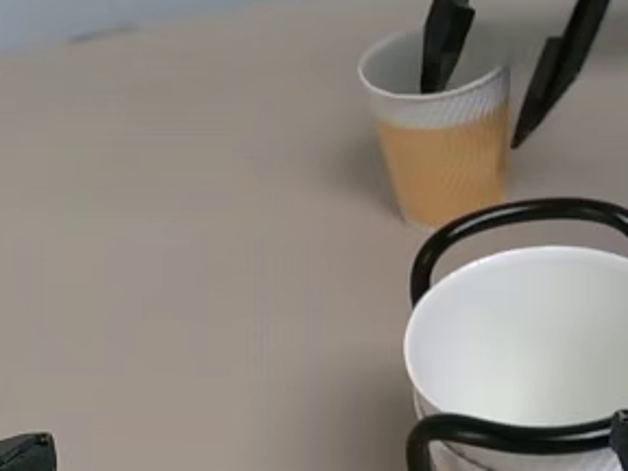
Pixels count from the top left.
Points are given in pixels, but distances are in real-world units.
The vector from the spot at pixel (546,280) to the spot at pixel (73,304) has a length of 279mm.
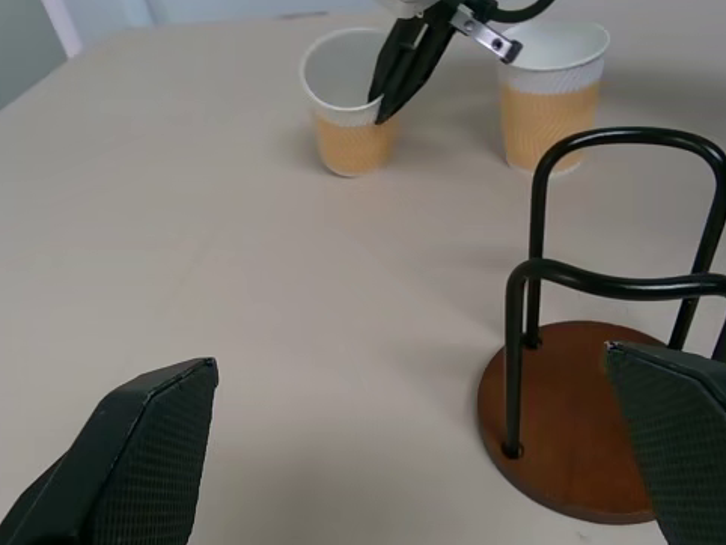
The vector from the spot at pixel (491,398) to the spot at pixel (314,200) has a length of 205mm.
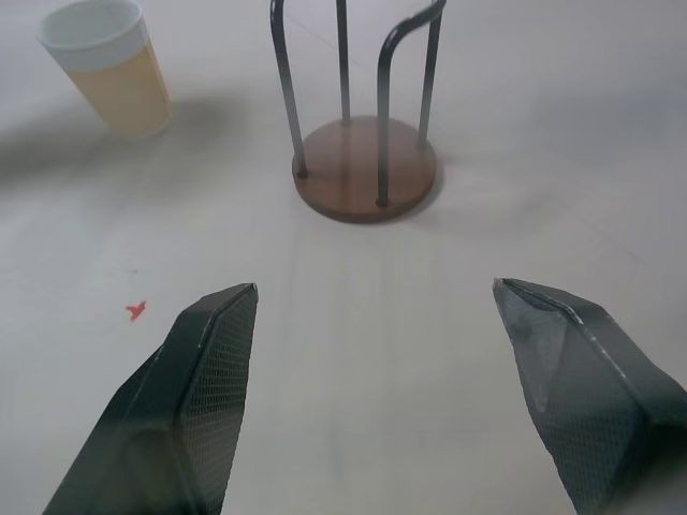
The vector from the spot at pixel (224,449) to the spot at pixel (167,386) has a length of 20mm.
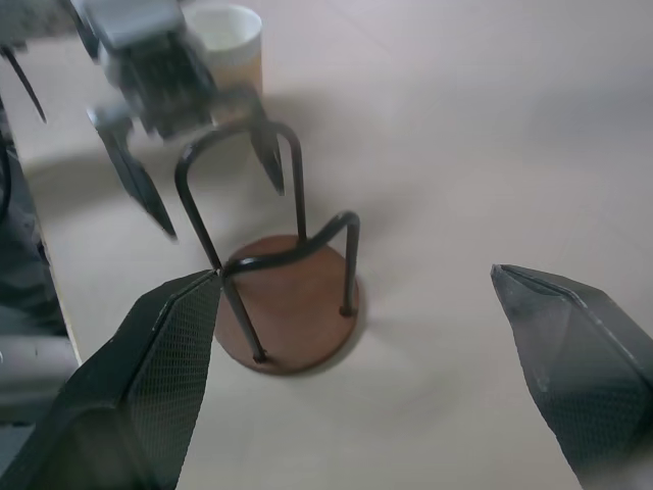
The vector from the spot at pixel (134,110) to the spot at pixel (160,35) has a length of 45mm.
